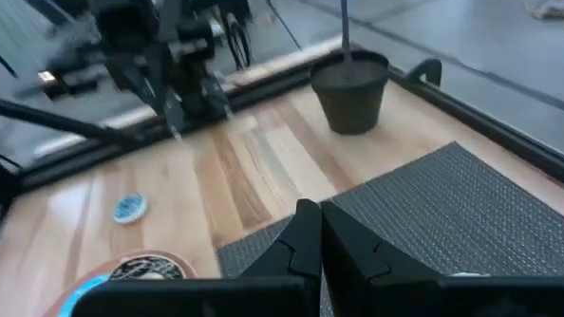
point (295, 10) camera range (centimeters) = 345
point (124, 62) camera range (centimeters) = 37
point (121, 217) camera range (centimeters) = 44
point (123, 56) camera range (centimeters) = 37
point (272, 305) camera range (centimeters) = 4
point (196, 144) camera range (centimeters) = 57
